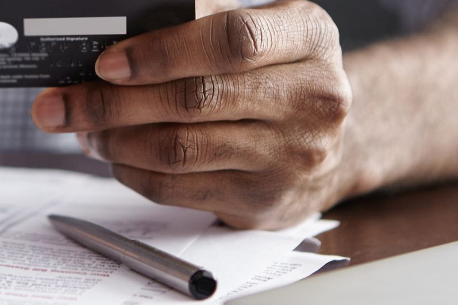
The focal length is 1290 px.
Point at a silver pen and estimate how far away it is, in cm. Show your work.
Pixel: (138, 257)
Opposite edges: (46, 217), (215, 289)
Apparent size = √((215 − 46)² + (289 − 217)²) = 184 px
True size ≈ 6.2 cm
Depth = focal length × true size / apparent size = 1290 × 6.2 / 184 = 43.5 cm
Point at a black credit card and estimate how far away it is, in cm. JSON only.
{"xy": [54, 23], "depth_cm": 45.3}
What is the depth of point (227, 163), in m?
0.472
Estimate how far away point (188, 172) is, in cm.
47.2
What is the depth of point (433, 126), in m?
0.572
